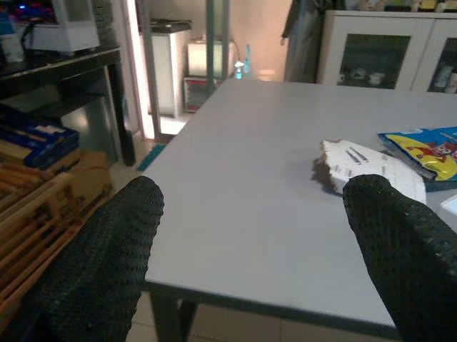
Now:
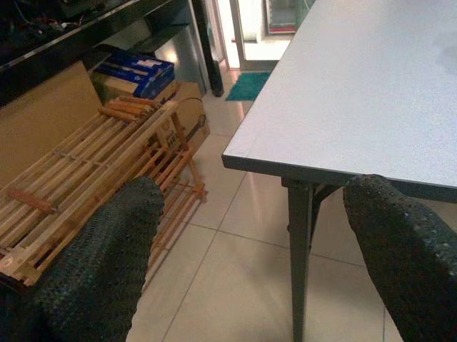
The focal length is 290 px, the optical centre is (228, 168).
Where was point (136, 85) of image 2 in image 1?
[29, 151]
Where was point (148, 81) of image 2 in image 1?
[45, 148]
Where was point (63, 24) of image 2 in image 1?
out of view
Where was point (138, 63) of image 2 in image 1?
[37, 128]
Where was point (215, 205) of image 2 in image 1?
hidden
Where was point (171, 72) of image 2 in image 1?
[75, 140]
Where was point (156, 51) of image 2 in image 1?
[62, 117]
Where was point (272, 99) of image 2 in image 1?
hidden
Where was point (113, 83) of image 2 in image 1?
[1, 146]
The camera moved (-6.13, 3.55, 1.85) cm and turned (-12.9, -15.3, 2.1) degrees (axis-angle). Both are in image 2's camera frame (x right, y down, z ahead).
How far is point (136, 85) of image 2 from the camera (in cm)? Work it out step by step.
Same point in image 1: (29, 151)
Lens distortion: small
Corrected for the turn = (29, 151) rotated by (12.9, 15.3, -2.1) degrees = (121, 95)
Parallax in x = 121 − 136 = -15 px
Pixels from centre = 121 − 228 = -107 px
Depth = (focal length × move right − pixels from centre × move ahead) / parallax = (290 × (-6.13) − (-107) × 1.85) / (-15) = (-1777.7 − (-197.95)) / (-15) = -1579.75 / (-15) = 105.3 cm
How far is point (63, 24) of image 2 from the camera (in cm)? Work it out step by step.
Same point in image 1: out of view, so can't triangulate
Depth by eye ≈ 81.7 cm
